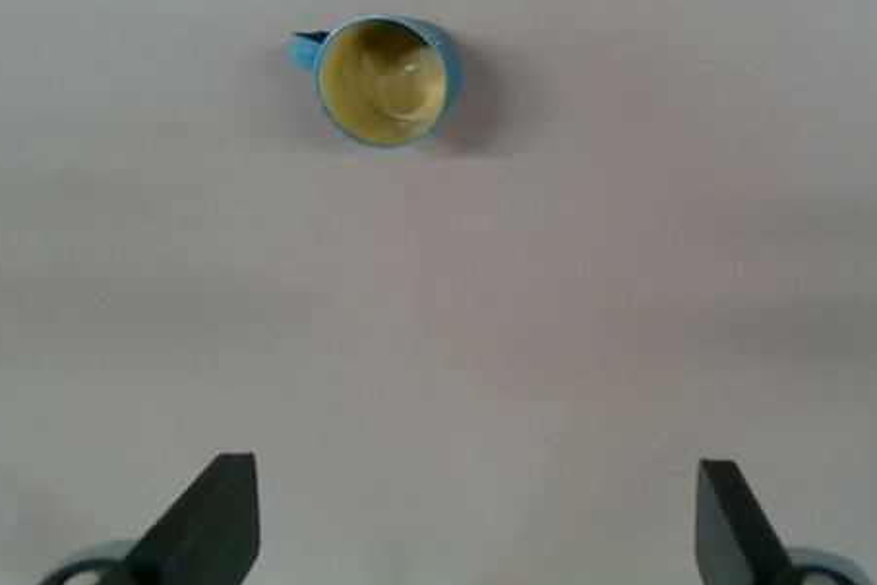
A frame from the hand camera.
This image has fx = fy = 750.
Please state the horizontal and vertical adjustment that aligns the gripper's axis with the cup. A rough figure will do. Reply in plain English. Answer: 9 centimetres to the left and 11 centimetres up in the gripper's frame.
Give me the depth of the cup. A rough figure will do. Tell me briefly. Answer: About 55 centimetres from the camera.
